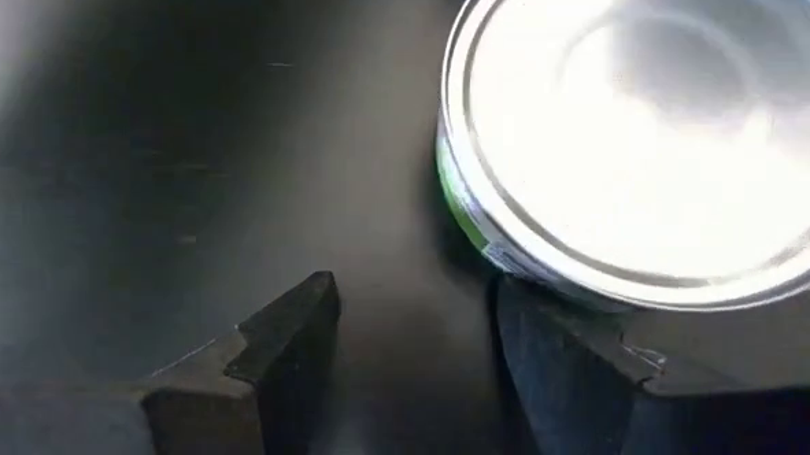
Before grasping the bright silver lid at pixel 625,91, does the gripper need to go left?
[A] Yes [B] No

B

